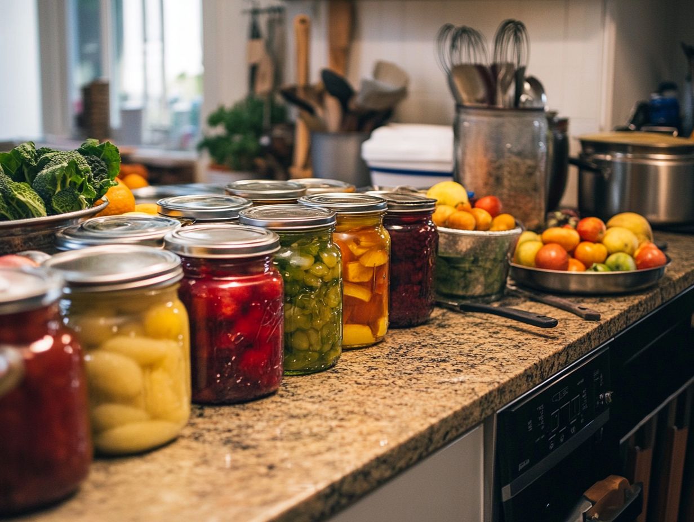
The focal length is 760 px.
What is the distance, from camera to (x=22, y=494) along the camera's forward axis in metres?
0.57

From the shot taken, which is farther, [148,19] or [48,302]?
[148,19]

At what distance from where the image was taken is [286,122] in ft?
9.60

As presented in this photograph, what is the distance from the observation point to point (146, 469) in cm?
67

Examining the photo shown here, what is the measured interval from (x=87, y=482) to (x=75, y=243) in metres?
0.27

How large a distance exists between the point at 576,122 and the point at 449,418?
5.32 ft

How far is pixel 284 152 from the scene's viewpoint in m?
2.75

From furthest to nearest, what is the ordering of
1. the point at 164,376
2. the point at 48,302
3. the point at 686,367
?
the point at 686,367
the point at 164,376
the point at 48,302

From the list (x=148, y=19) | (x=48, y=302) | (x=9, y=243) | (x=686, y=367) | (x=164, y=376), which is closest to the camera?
(x=48, y=302)

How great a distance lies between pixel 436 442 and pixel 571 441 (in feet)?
1.17

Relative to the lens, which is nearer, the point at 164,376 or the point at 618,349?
the point at 164,376

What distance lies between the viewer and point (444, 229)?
4.08 feet

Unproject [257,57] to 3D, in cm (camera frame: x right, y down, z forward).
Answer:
(-35, -80, 297)

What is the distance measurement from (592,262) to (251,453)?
0.88 metres

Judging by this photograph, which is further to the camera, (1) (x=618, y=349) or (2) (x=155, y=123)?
(2) (x=155, y=123)

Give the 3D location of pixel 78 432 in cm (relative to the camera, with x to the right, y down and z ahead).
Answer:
(-21, 14, 60)

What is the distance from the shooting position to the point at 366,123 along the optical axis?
2.42m

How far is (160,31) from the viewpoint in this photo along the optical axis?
14.0 ft

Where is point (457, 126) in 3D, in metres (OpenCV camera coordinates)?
(0.23, -0.29, 1.61)

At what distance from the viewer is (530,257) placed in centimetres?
139

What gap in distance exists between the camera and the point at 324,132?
237cm

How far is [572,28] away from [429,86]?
0.50 metres

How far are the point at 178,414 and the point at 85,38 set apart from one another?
4449mm
